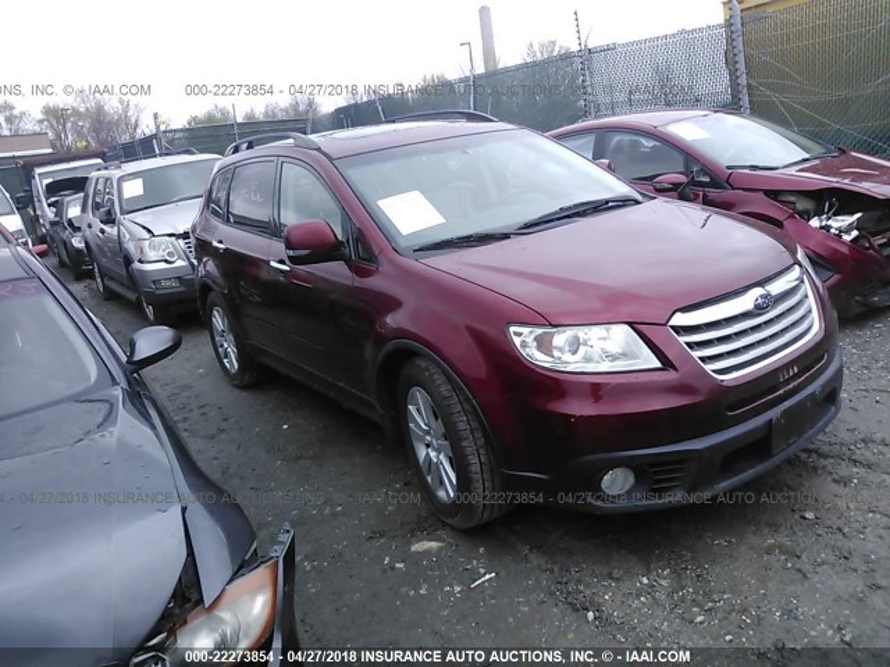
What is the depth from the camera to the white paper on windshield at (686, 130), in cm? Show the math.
Edge pixels: (670, 124), (710, 137)
True span across the view ~ 33.1 cm
Span in pixels = sqrt((710 - 670)**2 + (137 - 124)**2) = 42 px
Focal length ~ 750 px
Depth = focal length * true span / span in pixels = 750 * 33.1 / 42 = 591.1 cm
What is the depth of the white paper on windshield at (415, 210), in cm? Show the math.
Edge pixels: (376, 202), (445, 222)
True span across the view ~ 35.1 cm
Span in pixels = sqrt((445 - 376)**2 + (222 - 202)**2) = 72 px
Depth = focal length * true span / span in pixels = 750 * 35.1 / 72 = 365.6 cm
